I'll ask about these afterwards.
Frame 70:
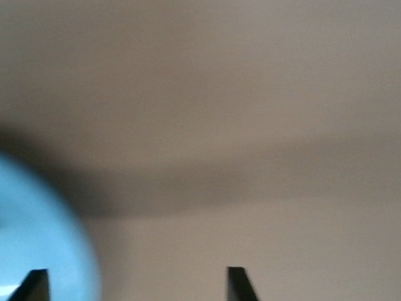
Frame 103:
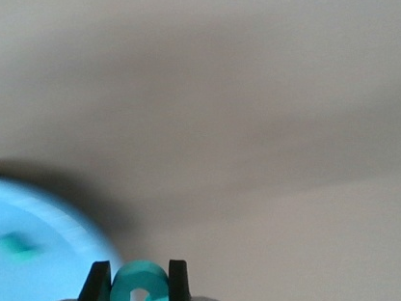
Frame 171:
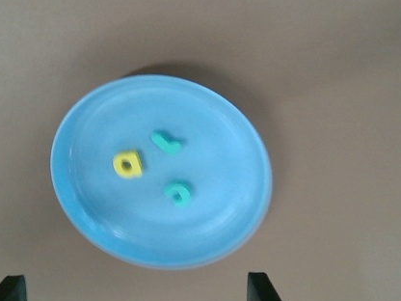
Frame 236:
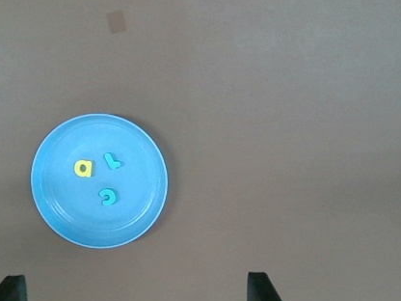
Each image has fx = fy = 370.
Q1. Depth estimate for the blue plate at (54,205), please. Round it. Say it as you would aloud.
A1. fifty-four centimetres

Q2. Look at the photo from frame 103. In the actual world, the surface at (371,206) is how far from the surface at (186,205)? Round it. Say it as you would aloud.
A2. twelve centimetres

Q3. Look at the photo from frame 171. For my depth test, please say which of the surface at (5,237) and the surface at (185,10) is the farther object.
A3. the surface at (5,237)

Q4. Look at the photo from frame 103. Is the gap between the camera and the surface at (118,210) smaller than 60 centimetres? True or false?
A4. true

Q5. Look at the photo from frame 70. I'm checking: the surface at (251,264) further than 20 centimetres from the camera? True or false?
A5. true

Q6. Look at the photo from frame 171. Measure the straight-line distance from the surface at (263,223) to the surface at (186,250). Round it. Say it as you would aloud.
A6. eight centimetres

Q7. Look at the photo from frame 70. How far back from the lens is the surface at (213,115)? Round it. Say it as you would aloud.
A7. twenty-one centimetres

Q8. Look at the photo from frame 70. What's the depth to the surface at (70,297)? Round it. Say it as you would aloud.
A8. twenty-four centimetres

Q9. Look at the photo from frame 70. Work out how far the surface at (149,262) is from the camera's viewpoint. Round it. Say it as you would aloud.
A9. twenty-five centimetres

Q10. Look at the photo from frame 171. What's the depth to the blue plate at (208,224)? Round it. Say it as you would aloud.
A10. thirty-eight centimetres

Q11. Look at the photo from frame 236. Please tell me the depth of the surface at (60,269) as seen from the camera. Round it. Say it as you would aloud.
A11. fifty-seven centimetres

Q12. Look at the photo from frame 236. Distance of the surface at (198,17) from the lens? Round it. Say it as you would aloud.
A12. fifty-three centimetres

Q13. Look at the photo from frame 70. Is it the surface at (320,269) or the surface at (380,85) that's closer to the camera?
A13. the surface at (380,85)

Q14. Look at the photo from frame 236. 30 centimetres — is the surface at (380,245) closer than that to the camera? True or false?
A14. false

